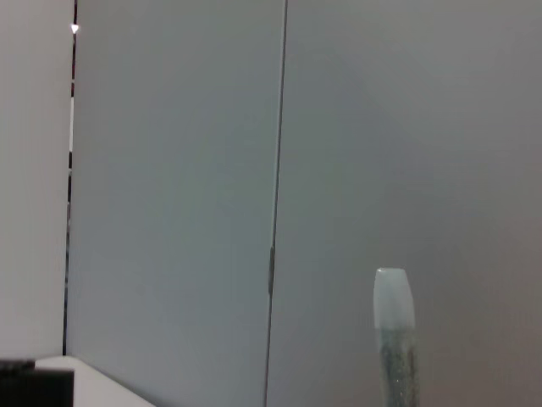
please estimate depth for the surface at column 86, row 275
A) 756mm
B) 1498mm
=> A
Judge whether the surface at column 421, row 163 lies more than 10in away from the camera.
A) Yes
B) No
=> A
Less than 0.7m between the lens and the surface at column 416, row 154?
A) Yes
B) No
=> A
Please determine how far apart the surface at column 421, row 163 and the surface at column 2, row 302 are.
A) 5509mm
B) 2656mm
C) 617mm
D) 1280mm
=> C
